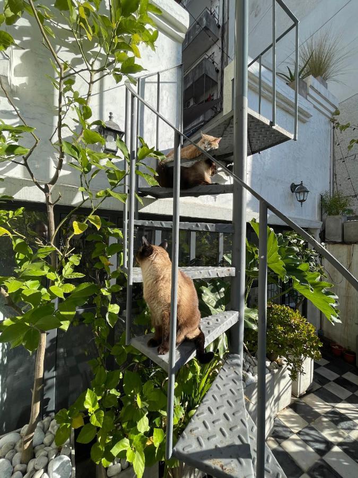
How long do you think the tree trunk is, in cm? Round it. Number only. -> 118
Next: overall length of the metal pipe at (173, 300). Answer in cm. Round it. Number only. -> 93
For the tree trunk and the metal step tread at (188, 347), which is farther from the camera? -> tree trunk
